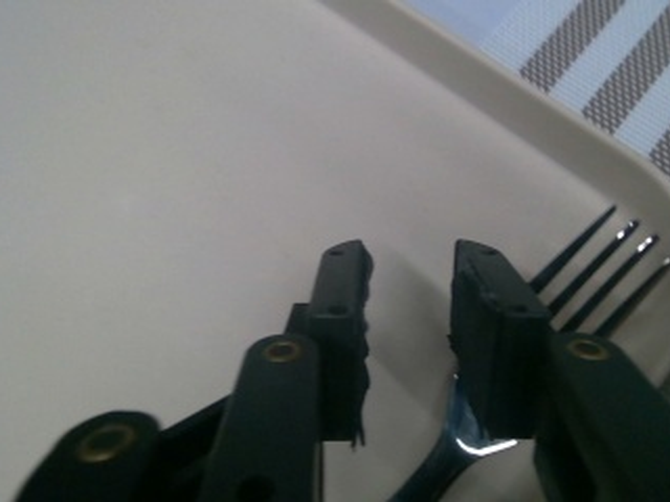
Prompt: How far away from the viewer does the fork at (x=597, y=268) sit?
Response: Somewhere near 4.5 in.

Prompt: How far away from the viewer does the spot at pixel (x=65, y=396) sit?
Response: Somewhere near 5.0 in.

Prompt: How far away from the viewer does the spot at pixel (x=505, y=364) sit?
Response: Somewhere near 2.8 in.

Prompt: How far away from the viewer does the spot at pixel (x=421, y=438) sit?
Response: Somewhere near 4.4 in.

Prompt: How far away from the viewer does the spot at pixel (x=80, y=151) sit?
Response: Somewhere near 6.0 in.

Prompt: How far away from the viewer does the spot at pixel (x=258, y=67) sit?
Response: Somewhere near 6.0 in.

